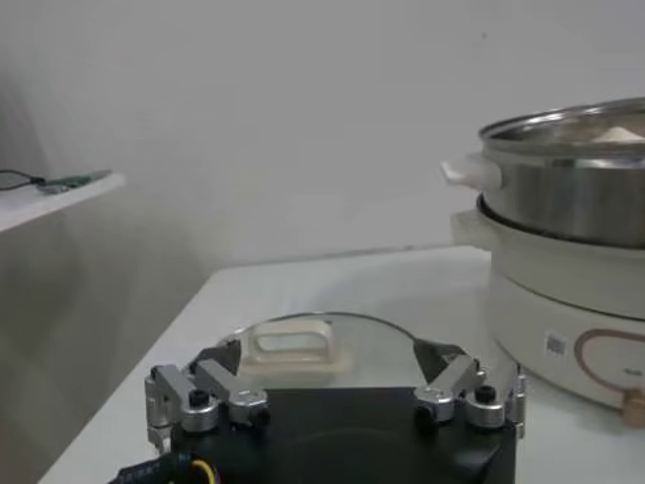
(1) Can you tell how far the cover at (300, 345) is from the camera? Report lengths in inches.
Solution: Roughly 16.9 inches from the viewpoint.
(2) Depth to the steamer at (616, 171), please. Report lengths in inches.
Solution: Looks like 11.4 inches.
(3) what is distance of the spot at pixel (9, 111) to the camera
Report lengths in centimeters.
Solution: 77.5 centimeters or so.
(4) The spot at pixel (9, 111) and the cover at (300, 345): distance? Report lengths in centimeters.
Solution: Roughly 74.2 centimeters.
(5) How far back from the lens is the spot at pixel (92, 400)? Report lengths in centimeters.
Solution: The camera is 97.3 centimeters from the spot at pixel (92, 400).
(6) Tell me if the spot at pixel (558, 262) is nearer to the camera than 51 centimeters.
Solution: yes
